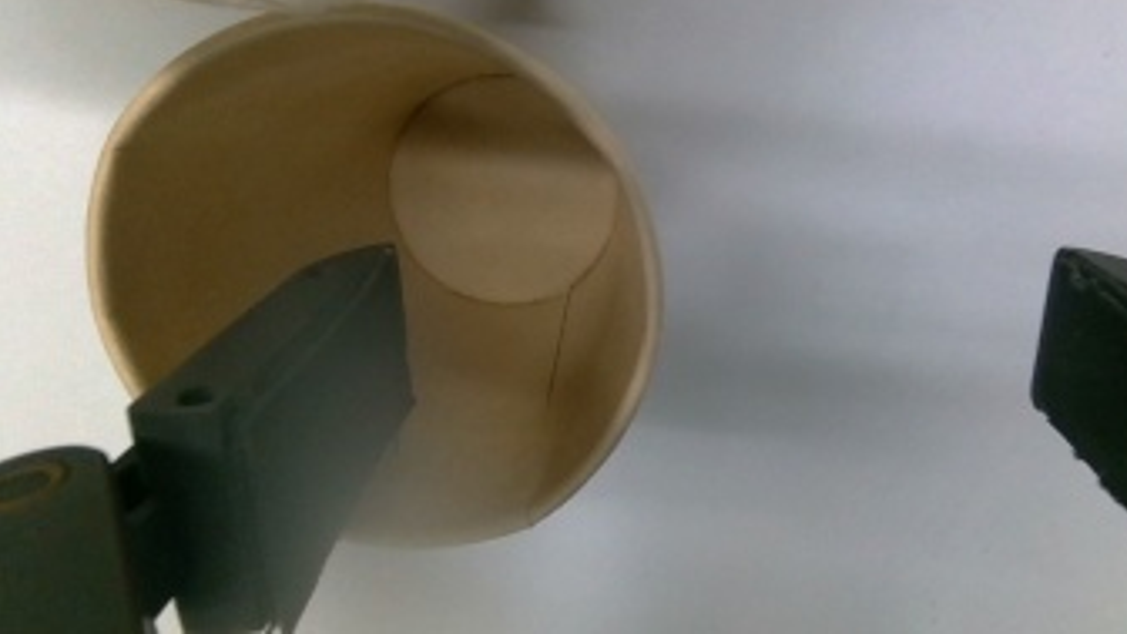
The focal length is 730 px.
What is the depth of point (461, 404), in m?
0.13
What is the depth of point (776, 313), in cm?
17.7
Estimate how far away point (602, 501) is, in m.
0.19
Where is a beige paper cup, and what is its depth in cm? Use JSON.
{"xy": [343, 129], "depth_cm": 14.0}
